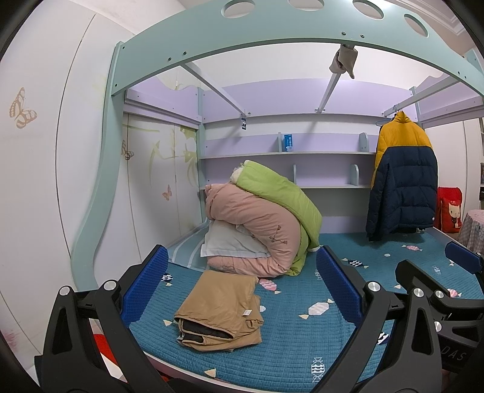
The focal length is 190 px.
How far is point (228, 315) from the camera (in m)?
0.479
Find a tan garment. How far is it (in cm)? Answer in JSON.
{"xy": [222, 311], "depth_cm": 49.1}
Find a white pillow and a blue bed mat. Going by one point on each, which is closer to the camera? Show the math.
White pillow: at (227, 245), depth: about 90.8 cm
Blue bed mat: at (302, 348), depth: about 41.6 cm
Depths: 41.6 < 90.8
Closer: blue bed mat
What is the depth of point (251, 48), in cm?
122.1
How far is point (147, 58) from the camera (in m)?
0.493
